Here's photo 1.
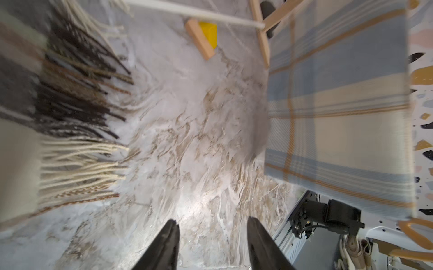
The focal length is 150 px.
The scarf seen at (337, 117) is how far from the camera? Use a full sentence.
In camera coordinates, the scarf seen at (337, 117) has a depth of 20.2cm.
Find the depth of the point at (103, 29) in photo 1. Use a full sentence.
The z-distance from the camera to the point at (103, 29) in photo 1 is 21.1cm.
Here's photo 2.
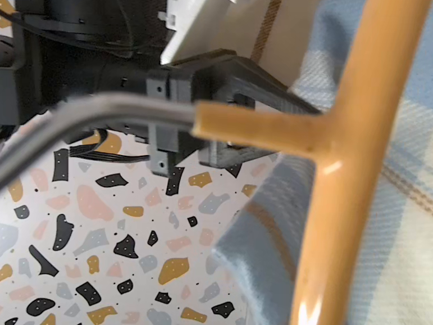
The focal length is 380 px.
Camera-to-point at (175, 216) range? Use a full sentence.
In camera coordinates, the point at (175, 216) has a depth of 74.4cm.
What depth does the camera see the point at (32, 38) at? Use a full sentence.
The estimated depth of the point at (32, 38) from the camera is 26.9cm.
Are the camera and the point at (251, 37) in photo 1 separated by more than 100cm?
nope
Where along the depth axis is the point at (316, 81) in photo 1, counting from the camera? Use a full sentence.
The point at (316, 81) in photo 1 has a depth from the camera of 22.4cm.
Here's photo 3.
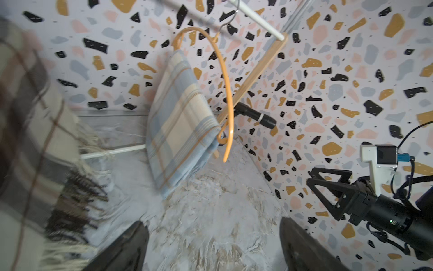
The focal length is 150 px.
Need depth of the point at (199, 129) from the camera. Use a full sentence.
The range from the camera to the point at (199, 129) is 33.4cm.
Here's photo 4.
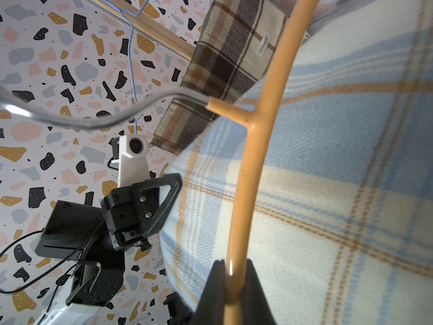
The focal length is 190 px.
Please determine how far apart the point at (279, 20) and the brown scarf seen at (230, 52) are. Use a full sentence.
The distance of the point at (279, 20) from the brown scarf seen at (230, 52) is about 14.5cm.
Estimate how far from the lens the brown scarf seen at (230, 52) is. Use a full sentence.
Measured from the camera, the brown scarf seen at (230, 52) is 42.1cm away.
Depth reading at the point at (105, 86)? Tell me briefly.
Measured from the camera, the point at (105, 86) is 66.9cm away.
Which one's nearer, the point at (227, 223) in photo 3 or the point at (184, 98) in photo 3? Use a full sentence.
Of the point at (227, 223) in photo 3 and the point at (184, 98) in photo 3, the camera is closer to the point at (184, 98) in photo 3.
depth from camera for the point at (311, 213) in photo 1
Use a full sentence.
The distance from the camera to the point at (311, 213) in photo 1 is 49.3cm.
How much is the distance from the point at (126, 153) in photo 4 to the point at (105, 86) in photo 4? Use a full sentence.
The point at (105, 86) in photo 4 lies at a distance from the point at (126, 153) in photo 4 of about 52.0cm.
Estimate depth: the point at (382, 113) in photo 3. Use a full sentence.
Looking through the camera, the point at (382, 113) in photo 3 is about 52.0cm away.
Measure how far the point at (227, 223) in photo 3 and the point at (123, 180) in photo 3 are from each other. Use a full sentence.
distance from the point at (227, 223) in photo 3 to the point at (123, 180) in photo 3 is roughly 34.9cm
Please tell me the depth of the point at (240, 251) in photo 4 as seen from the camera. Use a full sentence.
The distance between the lens and the point at (240, 251) in photo 4 is 7.7cm.
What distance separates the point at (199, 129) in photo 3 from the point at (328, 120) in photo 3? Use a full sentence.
The point at (328, 120) in photo 3 lies at a distance from the point at (199, 129) in photo 3 of about 57.7cm.
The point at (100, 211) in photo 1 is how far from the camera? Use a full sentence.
The picture puts the point at (100, 211) in photo 1 at a depth of 19.6cm.
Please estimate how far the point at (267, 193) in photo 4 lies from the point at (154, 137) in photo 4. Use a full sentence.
Measured in 3D, the distance from the point at (267, 193) in photo 4 to the point at (154, 137) in photo 4 is 32.7cm.
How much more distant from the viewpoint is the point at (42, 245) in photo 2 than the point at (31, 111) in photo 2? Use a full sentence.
The point at (42, 245) in photo 2 is farther from the camera than the point at (31, 111) in photo 2 by 45.8cm.
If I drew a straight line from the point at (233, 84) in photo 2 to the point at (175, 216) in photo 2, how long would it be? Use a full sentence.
A string stretched from the point at (233, 84) in photo 2 to the point at (175, 216) in photo 2 would measure 53.5cm.
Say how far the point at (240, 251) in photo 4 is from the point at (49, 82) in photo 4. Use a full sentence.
From the point at (240, 251) in photo 4 to the point at (49, 82) in photo 4 it is 76.6cm.
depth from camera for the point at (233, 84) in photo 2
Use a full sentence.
Looking through the camera, the point at (233, 84) in photo 2 is about 23.2cm away.
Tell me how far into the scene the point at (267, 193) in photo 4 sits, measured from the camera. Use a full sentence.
The estimated depth of the point at (267, 193) in photo 4 from the camera is 14.0cm.
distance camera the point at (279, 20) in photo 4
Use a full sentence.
The point at (279, 20) in photo 4 is at a depth of 43.3cm.
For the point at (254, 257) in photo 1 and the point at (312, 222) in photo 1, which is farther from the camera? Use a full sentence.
As for the point at (254, 257) in photo 1 and the point at (312, 222) in photo 1, the farther away is the point at (312, 222) in photo 1.
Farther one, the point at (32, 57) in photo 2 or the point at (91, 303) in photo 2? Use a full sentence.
Out of the point at (32, 57) in photo 2 and the point at (91, 303) in photo 2, the one further from the camera is the point at (91, 303) in photo 2.
